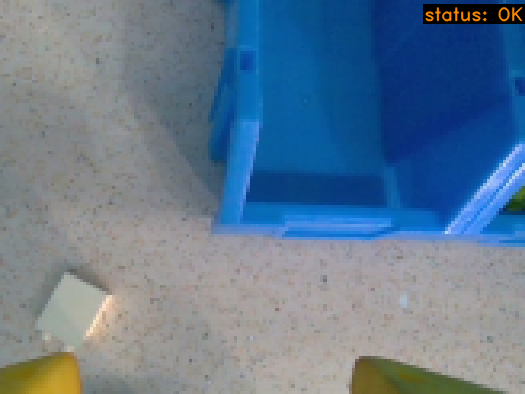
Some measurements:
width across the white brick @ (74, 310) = 3 cm.
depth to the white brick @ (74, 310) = 24 cm.
